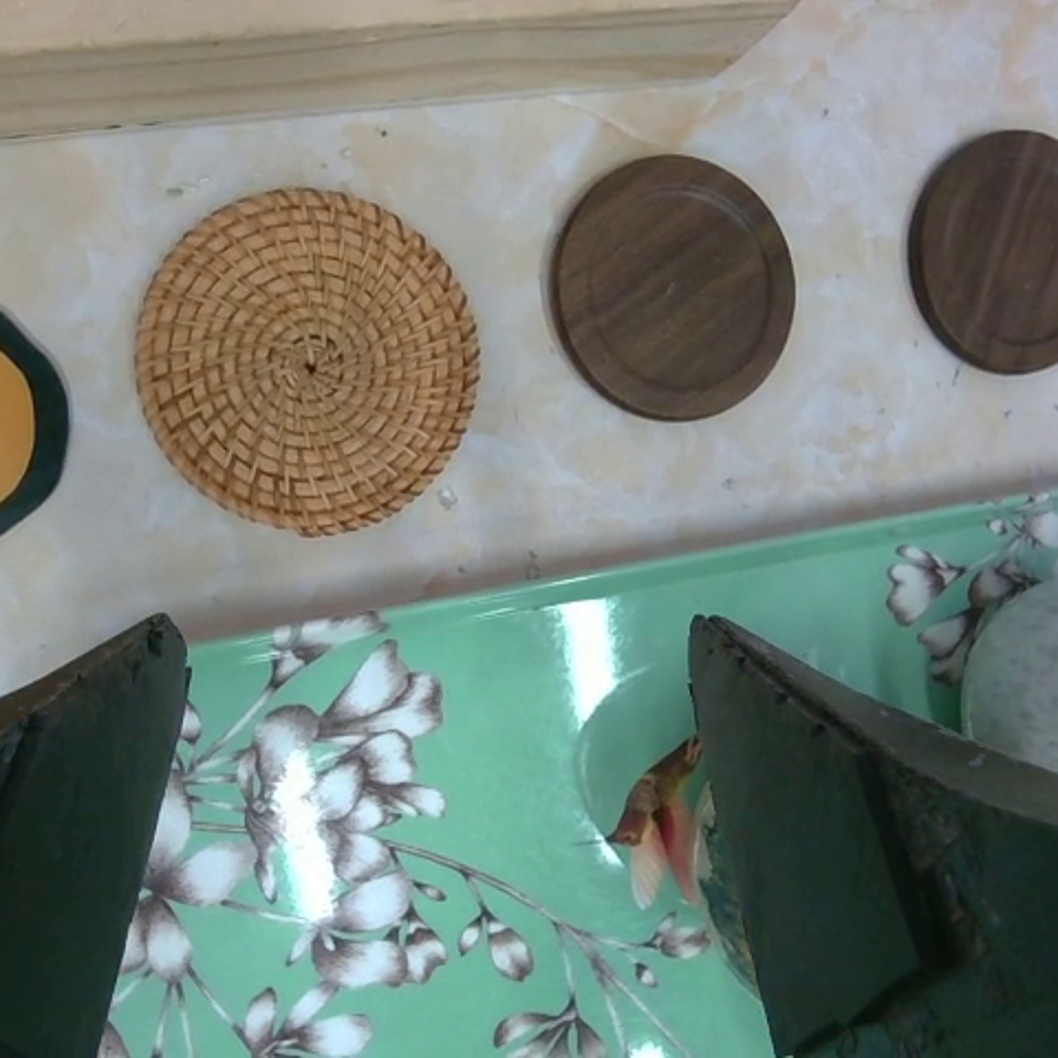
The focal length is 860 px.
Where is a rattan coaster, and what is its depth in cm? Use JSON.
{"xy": [311, 351], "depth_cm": 27.1}
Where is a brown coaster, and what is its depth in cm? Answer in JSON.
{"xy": [673, 270], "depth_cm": 29.3}
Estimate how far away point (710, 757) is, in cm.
13.7
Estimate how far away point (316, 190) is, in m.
0.269
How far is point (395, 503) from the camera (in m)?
0.278
